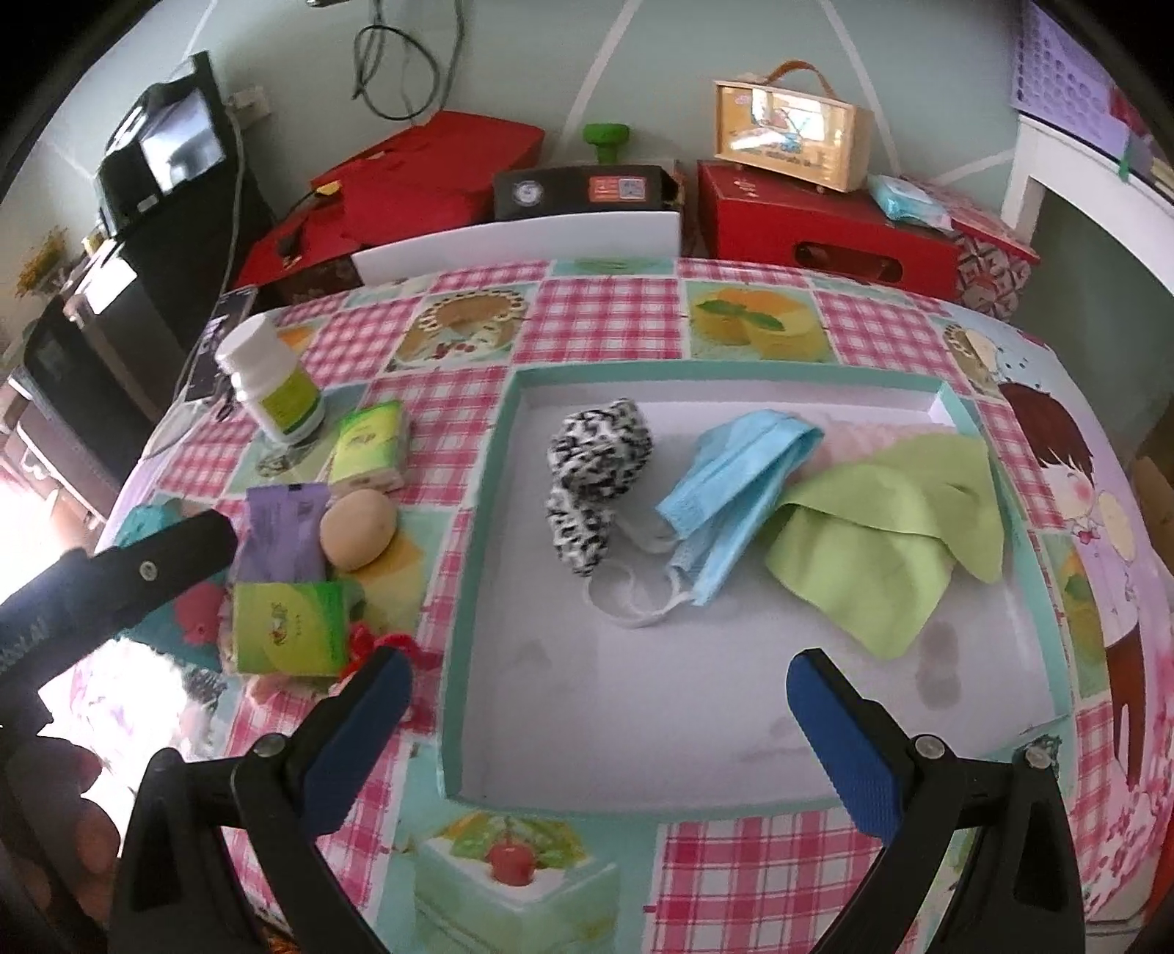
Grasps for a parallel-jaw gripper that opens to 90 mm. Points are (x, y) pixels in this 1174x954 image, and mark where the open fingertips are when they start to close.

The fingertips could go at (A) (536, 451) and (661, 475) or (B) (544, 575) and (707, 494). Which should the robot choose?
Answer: A

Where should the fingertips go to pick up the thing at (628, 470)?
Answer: [[529, 510], [673, 458]]

